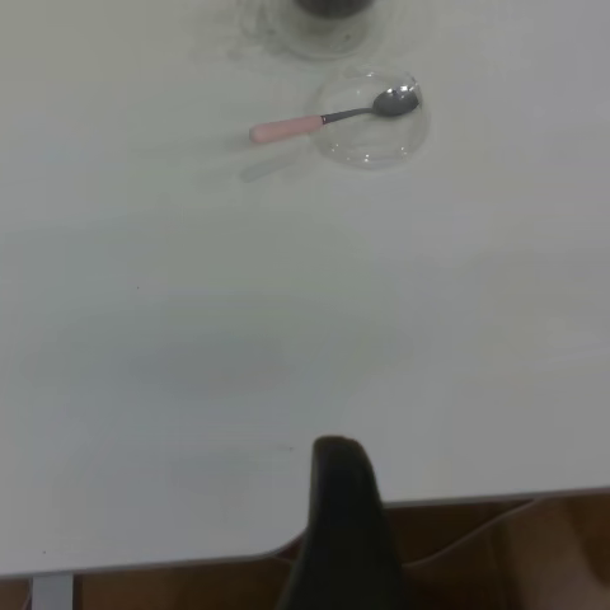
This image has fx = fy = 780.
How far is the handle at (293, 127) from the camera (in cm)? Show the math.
Real size ≈ 5.5 cm
Edge pixels: (249, 135), (323, 123)
Apparent size = sqrt((323 - 249)^2 + (135 - 123)^2) = 75 px
Distance from the camera = focal length * real size / apparent size = 780 * 5.5 / 75 = 57.2 cm
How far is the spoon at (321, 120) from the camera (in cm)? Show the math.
Real size ≈ 12.8 cm
Edge pixels: (251, 138), (417, 96)
Apparent size = sqrt((417 - 251)^2 + (138 - 96)^2) = 171 px
Distance from the camera = focal length * real size / apparent size = 780 * 12.8 / 171 = 58.4 cm
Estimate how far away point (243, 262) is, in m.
0.52
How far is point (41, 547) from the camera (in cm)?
44.4
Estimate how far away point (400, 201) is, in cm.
54.4
